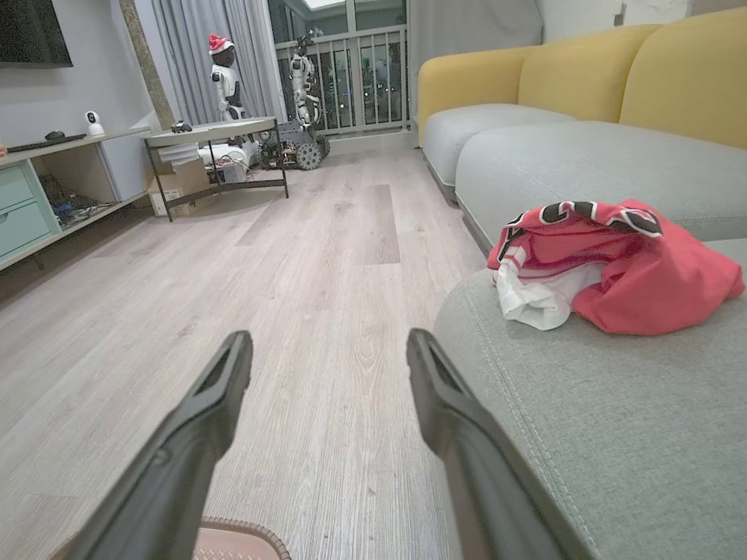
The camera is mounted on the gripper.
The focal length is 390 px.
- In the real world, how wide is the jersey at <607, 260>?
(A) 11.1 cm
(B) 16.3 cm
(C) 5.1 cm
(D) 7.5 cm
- A
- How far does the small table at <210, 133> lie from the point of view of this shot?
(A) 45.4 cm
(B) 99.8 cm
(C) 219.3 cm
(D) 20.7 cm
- C
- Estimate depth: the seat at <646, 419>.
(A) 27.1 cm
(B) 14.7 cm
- A
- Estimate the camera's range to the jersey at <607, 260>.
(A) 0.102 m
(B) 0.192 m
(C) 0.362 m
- C
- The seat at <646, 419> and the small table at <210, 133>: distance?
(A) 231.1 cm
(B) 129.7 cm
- A
